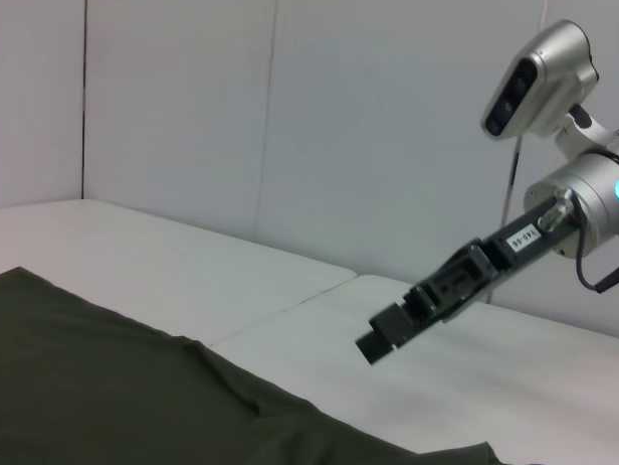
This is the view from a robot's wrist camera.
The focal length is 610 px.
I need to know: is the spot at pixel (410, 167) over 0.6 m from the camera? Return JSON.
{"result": true}
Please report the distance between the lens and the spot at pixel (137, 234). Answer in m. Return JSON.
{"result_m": 0.969}
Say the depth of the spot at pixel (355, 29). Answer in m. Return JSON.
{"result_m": 0.866}
